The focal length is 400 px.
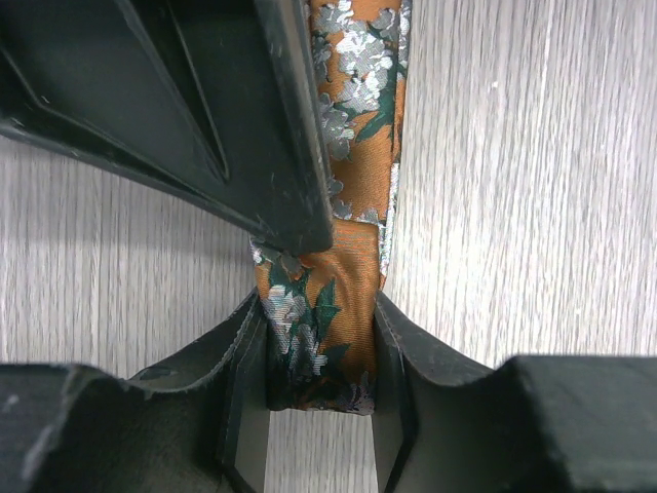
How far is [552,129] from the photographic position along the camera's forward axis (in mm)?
152

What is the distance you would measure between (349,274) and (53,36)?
83 millimetres

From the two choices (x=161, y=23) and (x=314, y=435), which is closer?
(x=161, y=23)

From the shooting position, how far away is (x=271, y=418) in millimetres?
156

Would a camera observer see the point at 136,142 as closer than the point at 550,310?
Yes

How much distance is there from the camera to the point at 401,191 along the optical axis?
0.503 feet

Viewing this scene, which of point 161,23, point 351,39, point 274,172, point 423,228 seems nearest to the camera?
point 161,23

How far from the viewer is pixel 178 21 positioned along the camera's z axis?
6.4 centimetres

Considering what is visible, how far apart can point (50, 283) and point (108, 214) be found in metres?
0.036

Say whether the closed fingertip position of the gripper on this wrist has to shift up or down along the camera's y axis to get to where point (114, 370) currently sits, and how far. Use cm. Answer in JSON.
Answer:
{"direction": "down", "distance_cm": 2.9}

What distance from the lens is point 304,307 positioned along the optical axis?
11.3 centimetres

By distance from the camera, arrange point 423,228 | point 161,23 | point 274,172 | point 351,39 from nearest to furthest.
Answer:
1. point 161,23
2. point 274,172
3. point 351,39
4. point 423,228

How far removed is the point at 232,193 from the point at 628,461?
0.084 meters

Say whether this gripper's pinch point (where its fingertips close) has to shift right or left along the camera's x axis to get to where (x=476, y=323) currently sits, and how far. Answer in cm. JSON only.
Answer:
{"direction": "right", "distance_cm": 6.0}

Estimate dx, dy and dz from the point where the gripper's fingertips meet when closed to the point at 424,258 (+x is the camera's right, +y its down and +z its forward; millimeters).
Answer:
(40, -15, 5)

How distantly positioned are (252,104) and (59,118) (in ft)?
0.142

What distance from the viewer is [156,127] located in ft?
0.273

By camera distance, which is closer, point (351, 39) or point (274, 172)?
point (274, 172)

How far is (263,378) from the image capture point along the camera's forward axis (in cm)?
11.2

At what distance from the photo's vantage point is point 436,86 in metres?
0.152

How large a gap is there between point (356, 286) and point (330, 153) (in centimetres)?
3.7

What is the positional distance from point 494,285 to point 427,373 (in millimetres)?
96

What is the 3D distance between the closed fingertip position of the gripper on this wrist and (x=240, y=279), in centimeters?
3.2

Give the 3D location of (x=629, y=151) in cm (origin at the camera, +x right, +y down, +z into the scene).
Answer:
(11.5, -3.7, 15.3)

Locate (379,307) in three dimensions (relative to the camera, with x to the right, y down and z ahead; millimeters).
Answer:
(15, 17, 119)

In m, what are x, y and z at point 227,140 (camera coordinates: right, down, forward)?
(-0.021, -0.022, 0.082)

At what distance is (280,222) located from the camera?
0.326ft
